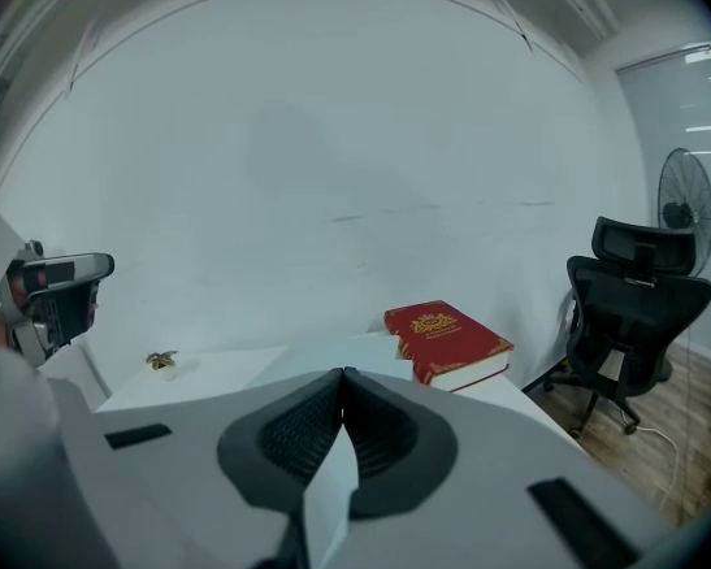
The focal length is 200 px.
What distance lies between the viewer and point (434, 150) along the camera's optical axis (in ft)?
1.60

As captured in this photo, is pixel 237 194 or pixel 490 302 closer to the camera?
pixel 237 194

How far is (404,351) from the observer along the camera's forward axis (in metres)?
0.37

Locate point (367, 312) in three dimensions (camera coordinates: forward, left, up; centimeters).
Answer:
(56.3, -3.4, -8.1)

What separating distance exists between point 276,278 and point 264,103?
49.6 centimetres

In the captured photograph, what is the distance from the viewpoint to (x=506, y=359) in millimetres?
287

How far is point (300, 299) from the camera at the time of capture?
20.56 inches

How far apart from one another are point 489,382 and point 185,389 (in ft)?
2.06

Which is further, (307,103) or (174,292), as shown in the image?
(174,292)

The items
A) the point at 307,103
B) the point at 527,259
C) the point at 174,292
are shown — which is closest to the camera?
the point at 307,103

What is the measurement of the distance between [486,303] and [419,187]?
47.1cm

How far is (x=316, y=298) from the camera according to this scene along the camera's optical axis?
529mm

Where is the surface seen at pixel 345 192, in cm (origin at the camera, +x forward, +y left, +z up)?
(47.9, 2.6, 24.0)

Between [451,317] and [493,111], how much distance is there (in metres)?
0.77

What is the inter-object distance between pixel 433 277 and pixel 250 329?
562 millimetres

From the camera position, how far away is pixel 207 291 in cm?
47.2

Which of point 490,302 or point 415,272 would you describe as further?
point 490,302

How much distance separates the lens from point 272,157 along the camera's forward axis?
16.72 inches

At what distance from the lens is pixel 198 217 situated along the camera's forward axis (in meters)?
0.42

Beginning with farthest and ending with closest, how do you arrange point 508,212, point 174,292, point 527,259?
point 527,259 → point 508,212 → point 174,292

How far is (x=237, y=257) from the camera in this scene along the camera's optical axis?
1.535 ft

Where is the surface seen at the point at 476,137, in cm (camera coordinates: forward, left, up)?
(49.7, -41.2, 48.4)

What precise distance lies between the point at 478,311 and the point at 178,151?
3.569 ft
